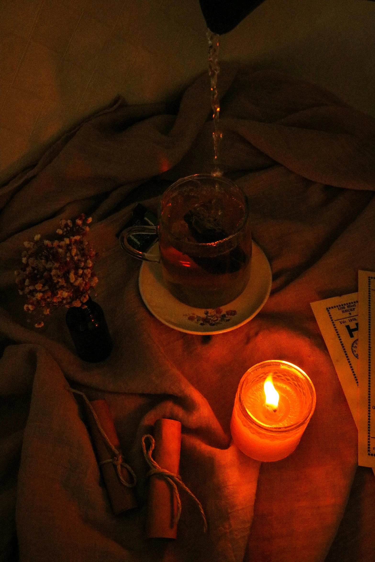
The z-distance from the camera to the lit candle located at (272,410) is 21.5 in.
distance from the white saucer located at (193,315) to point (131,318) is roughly 2.4 in
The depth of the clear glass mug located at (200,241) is 23.0 in.
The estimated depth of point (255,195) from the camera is 27.8 in.
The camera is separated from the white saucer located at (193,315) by 24.5 in.
